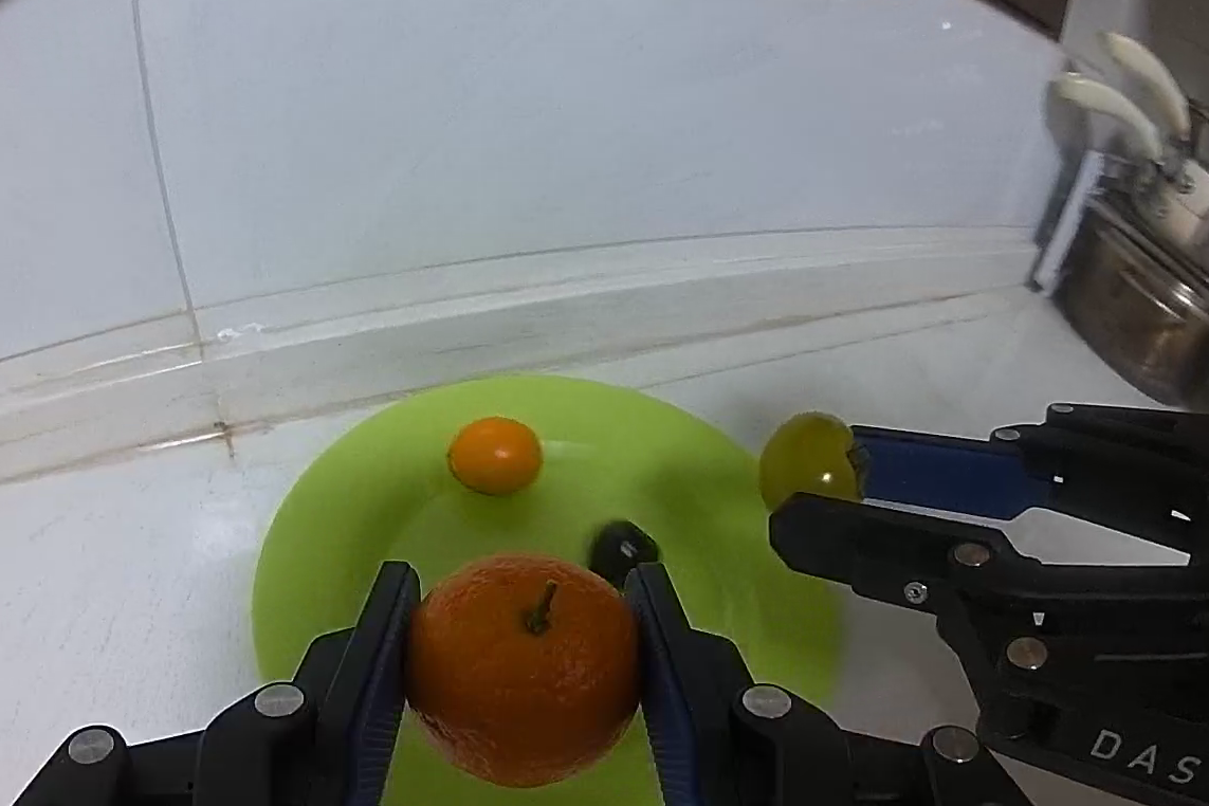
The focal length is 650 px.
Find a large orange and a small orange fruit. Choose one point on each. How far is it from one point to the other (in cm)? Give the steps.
Large orange: at (523, 669), depth: about 8.8 cm
Small orange fruit: at (494, 454), depth: about 25.9 cm
Difference in the image plane: about 2.3 cm
Depth difference = 25.9 - 8.8 = 17.1 cm
Total distance = sqrt(difference in the image plane^2 + depth difference^2) = sqrt(2.3^2 + 17.1^2) = 17.3 cm
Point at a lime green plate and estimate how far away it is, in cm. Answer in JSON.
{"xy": [340, 531], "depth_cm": 24.1}
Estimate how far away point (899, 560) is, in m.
0.107
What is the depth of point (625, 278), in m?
0.337
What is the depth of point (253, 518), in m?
0.259
